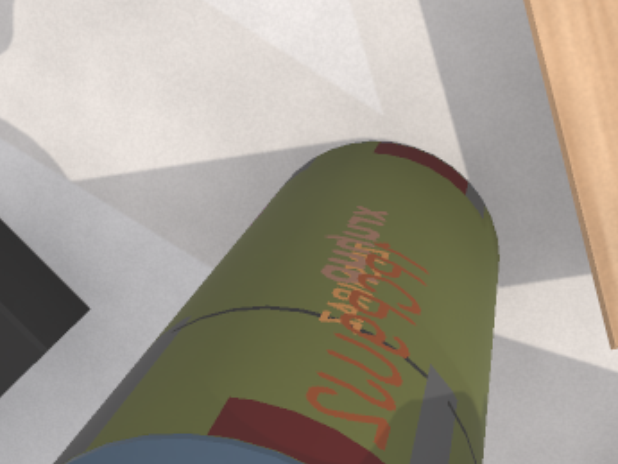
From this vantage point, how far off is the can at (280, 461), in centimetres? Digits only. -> 9.4
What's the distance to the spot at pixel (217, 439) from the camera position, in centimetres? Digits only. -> 9.6
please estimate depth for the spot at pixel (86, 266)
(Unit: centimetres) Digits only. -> 24.2
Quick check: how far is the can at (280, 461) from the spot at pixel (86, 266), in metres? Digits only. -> 0.157
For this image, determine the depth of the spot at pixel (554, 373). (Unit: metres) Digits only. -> 0.226
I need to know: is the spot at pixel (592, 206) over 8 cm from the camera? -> Yep
